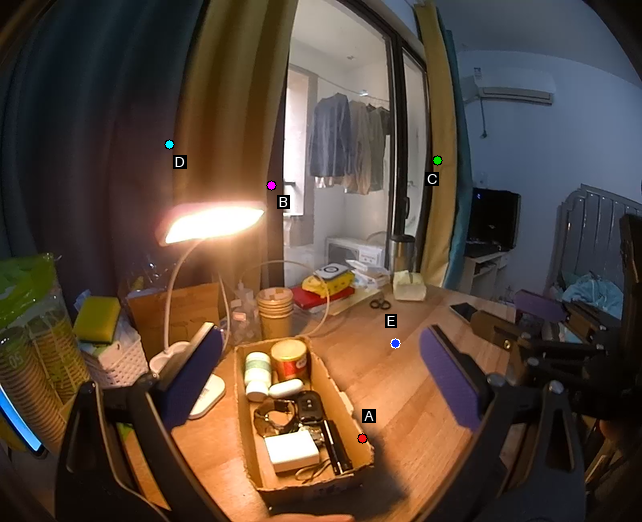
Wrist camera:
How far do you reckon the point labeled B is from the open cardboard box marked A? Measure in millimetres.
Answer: 655
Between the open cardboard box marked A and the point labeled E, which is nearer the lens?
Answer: open cardboard box marked A
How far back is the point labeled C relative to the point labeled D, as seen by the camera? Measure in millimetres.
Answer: 830
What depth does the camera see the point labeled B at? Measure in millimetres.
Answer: 688
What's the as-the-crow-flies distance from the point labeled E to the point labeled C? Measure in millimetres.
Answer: 1102
